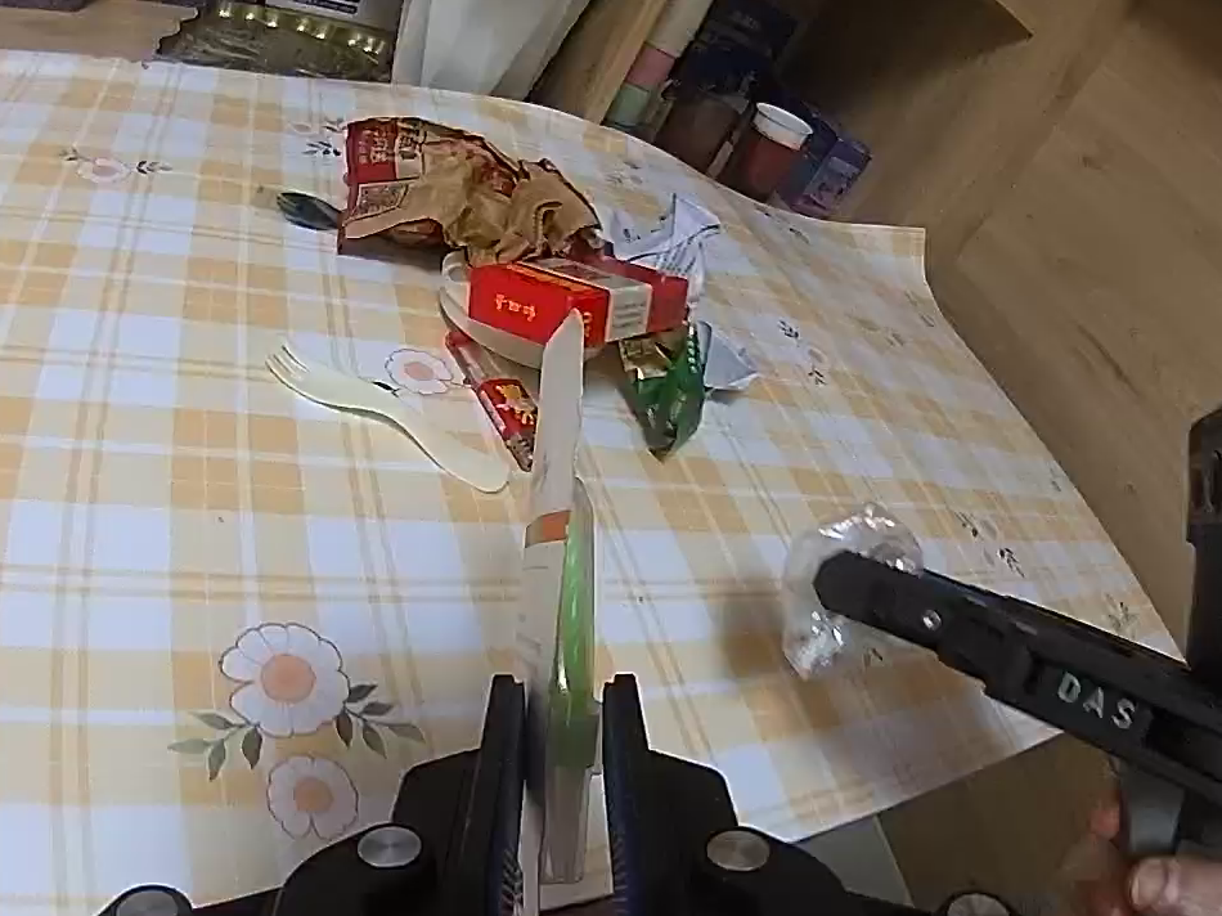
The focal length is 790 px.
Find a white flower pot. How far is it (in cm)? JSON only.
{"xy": [481, 28], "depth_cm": 57.6}
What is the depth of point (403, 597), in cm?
26.9
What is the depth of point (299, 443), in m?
0.29
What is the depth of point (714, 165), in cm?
80.0
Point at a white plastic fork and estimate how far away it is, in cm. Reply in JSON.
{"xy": [309, 377], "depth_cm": 31.8}
